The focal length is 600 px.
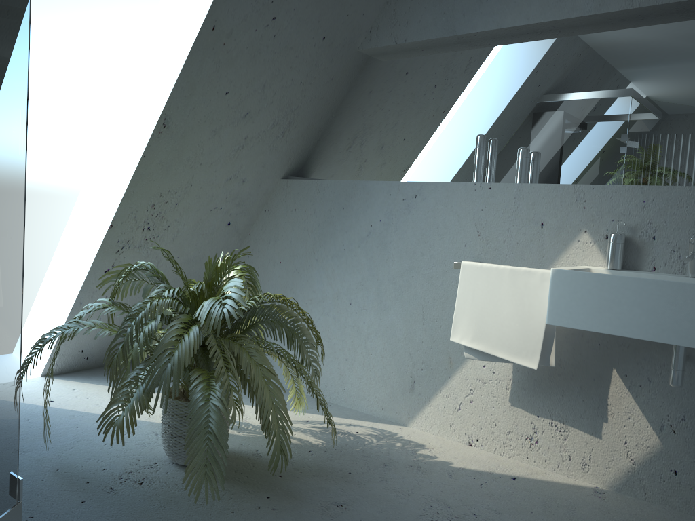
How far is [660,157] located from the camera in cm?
240

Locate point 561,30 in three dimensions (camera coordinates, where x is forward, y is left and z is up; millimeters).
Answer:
(2638, -939, 1010)

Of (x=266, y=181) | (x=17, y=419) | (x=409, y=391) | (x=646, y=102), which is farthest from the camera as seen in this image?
(x=266, y=181)

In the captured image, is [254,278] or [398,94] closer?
[254,278]

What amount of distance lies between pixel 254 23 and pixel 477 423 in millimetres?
2077

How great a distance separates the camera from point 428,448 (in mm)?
2755

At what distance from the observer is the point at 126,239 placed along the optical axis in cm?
312

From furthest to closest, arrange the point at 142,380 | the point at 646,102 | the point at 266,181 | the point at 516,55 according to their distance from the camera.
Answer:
the point at 266,181 > the point at 516,55 > the point at 646,102 > the point at 142,380

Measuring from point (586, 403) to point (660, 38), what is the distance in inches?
59.1

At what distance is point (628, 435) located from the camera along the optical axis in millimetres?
2382

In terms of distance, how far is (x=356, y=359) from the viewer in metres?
3.22

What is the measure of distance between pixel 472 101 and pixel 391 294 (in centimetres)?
103

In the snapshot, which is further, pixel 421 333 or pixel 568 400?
pixel 421 333

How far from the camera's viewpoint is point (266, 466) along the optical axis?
2442 mm

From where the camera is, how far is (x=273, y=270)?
11.8 feet

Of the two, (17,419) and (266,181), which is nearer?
(17,419)

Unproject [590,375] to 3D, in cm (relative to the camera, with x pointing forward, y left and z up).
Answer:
(247, -100, -47)

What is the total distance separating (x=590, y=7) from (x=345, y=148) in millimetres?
1430

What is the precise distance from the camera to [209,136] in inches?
117

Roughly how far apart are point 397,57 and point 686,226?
166cm

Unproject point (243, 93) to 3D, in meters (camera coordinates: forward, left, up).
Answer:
(2.91, 0.50, 0.81)

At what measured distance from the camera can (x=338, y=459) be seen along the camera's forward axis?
2556 millimetres

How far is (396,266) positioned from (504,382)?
0.78 metres
